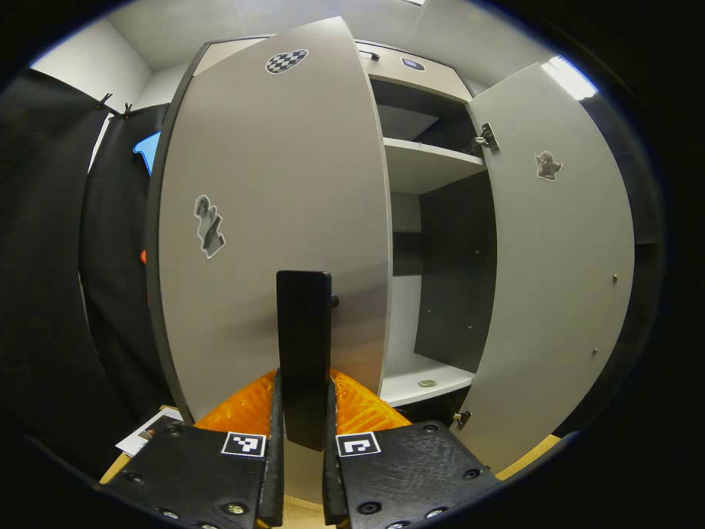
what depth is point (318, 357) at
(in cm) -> 12
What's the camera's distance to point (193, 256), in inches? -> 7
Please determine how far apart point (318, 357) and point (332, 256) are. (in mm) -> 82
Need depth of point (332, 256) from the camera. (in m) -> 0.17
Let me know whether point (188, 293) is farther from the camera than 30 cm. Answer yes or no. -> no
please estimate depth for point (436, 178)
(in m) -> 0.42
